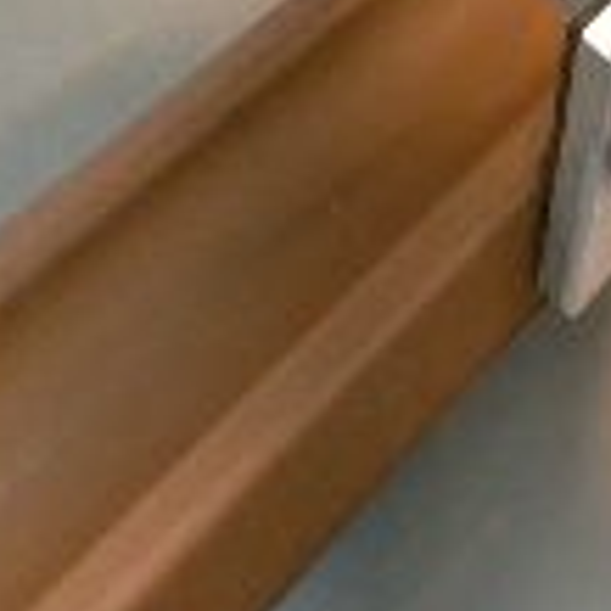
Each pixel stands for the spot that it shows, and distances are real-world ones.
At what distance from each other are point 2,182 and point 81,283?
36 mm

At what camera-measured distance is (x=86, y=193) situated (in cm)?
13.3

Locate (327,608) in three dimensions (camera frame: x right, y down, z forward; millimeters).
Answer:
(3, 33, 128)

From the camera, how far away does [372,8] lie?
0.526 ft

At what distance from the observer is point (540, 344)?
143 millimetres

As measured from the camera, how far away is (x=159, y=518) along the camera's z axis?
116mm

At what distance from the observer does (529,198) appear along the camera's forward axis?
0.446 ft

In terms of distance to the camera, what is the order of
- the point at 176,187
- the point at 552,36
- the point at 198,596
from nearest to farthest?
the point at 198,596 < the point at 176,187 < the point at 552,36

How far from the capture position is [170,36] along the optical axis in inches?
7.01

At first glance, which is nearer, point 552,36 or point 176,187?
point 176,187

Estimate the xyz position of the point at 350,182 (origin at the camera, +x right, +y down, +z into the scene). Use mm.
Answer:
(8, -16, 150)

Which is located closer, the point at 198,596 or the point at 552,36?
the point at 198,596

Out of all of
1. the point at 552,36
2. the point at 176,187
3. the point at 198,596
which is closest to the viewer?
the point at 198,596

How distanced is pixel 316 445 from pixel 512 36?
8.1 centimetres

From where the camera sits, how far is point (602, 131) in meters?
0.119

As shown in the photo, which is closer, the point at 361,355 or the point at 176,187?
the point at 361,355

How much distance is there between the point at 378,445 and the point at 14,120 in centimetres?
8.6

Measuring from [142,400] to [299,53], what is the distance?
0.172 ft

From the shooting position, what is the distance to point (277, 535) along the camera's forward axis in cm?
12.6

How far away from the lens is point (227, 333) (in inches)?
5.40

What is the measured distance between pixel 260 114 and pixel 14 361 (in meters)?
0.050

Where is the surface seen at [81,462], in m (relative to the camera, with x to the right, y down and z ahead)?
(-0.032, 0.017, 0.131)
